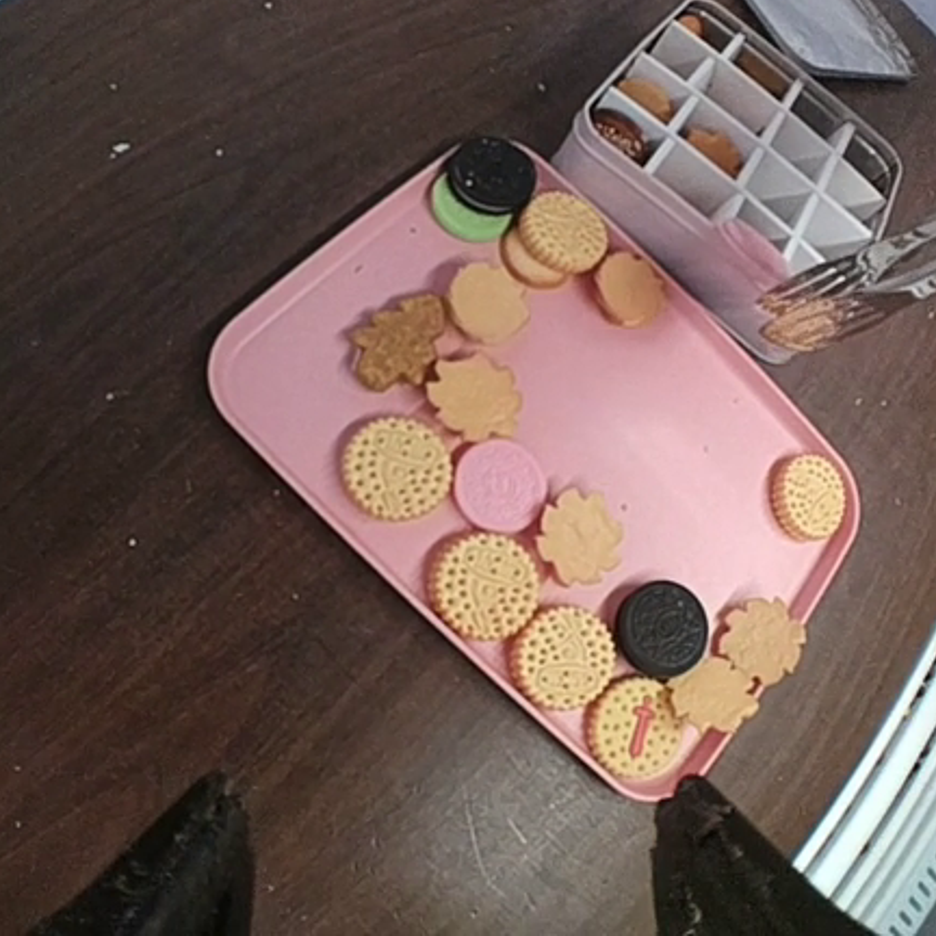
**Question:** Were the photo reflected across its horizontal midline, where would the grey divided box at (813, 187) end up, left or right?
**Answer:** Right

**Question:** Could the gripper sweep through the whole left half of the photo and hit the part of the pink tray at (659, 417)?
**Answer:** No

